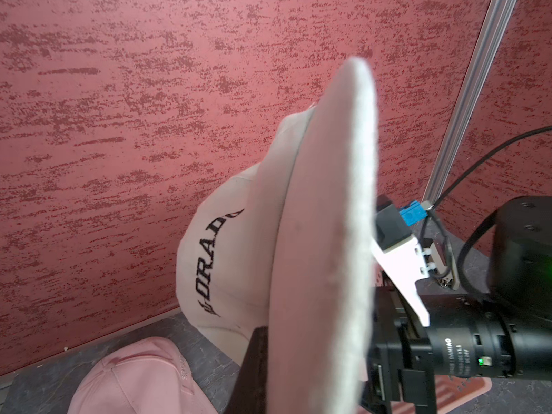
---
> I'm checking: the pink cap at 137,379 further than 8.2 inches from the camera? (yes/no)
Yes
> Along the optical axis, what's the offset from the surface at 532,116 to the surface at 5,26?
-11.2 inches
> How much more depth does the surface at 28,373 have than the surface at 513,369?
10.8 inches
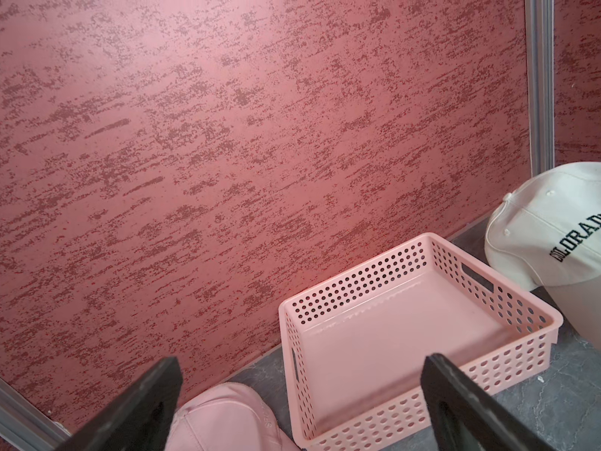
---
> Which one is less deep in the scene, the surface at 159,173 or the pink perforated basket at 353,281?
The surface at 159,173
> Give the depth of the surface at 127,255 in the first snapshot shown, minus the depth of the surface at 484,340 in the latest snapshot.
3.0 inches
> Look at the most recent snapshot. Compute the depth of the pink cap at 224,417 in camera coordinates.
13.4 inches
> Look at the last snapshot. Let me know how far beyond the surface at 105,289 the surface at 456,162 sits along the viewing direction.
6.2 inches
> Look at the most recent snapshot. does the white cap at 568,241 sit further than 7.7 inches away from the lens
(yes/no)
Yes
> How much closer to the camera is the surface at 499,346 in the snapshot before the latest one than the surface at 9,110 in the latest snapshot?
6.2 inches
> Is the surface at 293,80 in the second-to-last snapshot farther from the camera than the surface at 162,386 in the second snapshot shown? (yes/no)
Yes
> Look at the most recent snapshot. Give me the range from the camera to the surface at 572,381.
12.1 inches
